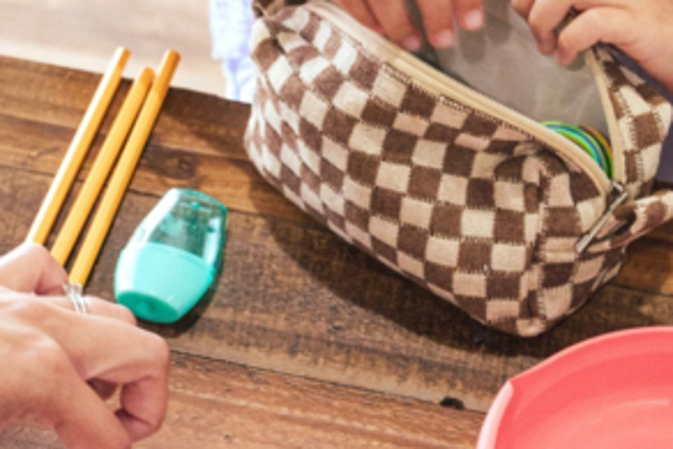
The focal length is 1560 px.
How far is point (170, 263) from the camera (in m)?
0.949
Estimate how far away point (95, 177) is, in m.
0.995
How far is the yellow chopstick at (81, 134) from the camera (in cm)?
100.3
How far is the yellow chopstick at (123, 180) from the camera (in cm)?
99.5
